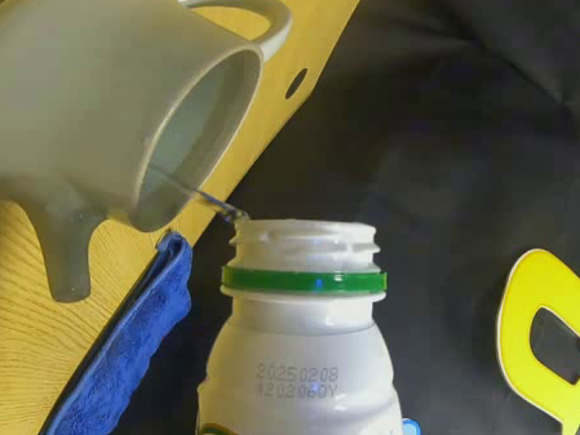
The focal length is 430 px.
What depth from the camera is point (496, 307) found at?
534 mm

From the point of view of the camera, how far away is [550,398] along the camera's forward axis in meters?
0.496

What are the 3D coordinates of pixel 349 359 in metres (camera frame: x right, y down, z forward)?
(0.013, 0.034, 0.083)

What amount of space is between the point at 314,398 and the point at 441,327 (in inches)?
19.12

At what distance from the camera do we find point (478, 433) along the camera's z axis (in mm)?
446

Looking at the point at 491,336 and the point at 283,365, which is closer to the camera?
the point at 283,365

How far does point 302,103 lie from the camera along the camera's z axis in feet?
1.850

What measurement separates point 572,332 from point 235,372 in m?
0.701

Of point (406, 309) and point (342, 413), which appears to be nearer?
point (342, 413)

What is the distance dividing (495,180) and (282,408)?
0.628 metres

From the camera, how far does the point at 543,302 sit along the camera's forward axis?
1.815 ft

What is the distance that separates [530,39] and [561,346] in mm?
600

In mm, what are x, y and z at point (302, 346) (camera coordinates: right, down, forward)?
(3, 30, 83)

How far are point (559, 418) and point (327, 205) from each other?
0.538 metres

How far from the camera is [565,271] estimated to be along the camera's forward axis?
0.588 m

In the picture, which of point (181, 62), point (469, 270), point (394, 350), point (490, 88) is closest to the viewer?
point (181, 62)

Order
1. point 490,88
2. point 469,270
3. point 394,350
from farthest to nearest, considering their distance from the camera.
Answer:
point 490,88, point 469,270, point 394,350

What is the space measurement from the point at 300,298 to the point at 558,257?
2.219ft

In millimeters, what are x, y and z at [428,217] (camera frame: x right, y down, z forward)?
(197, -7, 576)

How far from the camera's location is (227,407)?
3.04 inches

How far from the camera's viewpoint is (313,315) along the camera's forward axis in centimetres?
8.5

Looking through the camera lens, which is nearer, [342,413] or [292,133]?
[342,413]

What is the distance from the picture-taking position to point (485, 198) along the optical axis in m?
0.586
